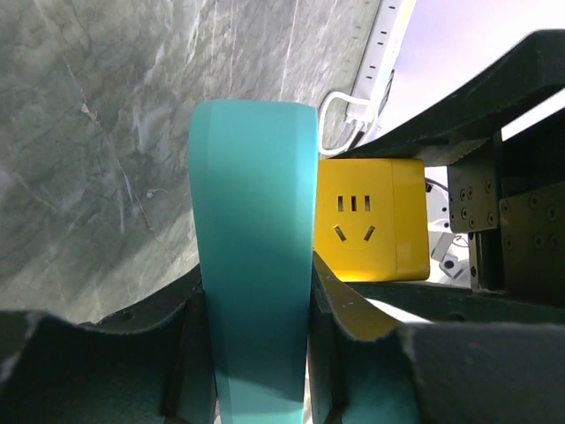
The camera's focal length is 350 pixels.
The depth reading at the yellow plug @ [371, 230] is 0.160m.
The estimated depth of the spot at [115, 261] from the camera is 0.168m.
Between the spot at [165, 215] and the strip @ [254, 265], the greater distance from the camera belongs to the spot at [165, 215].
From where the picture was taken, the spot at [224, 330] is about 0.099m away.
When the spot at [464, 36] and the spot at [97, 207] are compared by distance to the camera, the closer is the spot at [97, 207].
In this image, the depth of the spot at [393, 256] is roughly 0.158m.
